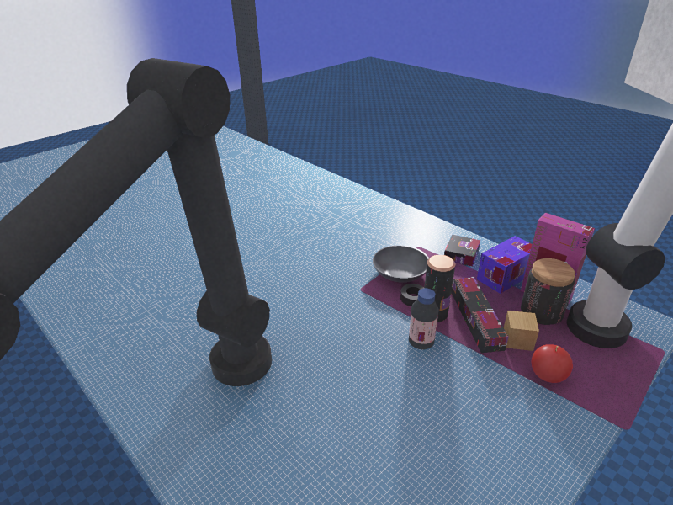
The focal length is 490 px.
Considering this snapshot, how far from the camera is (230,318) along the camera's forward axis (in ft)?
2.590

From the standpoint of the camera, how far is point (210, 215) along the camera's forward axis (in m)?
0.678

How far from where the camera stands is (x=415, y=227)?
4.257 ft

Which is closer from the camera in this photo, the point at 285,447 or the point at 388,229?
the point at 285,447

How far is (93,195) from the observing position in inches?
20.45

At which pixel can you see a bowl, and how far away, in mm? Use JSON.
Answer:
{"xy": [400, 263], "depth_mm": 1156}

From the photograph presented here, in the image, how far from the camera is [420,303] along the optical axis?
0.886 metres

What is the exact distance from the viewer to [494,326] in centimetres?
92.3

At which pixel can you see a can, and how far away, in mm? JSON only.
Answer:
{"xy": [440, 282], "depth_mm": 928}

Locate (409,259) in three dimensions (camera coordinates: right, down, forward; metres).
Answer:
(0.171, 0.017, 1.156)

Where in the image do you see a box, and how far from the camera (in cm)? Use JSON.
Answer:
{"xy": [504, 264], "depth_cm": 102.7}

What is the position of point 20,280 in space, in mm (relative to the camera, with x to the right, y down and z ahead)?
(-311, 28, 483)

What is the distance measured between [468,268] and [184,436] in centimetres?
70.3

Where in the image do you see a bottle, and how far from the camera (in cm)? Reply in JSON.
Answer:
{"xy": [423, 320], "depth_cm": 88.8}

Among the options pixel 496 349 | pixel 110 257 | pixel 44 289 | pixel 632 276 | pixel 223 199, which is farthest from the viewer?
pixel 110 257

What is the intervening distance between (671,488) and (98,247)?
6.244ft

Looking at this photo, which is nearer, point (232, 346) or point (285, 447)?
point (285, 447)

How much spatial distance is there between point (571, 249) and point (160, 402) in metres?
0.806

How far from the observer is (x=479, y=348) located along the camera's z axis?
0.921 meters

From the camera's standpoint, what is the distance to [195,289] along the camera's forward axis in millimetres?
1092

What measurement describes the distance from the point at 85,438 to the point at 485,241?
1574 millimetres
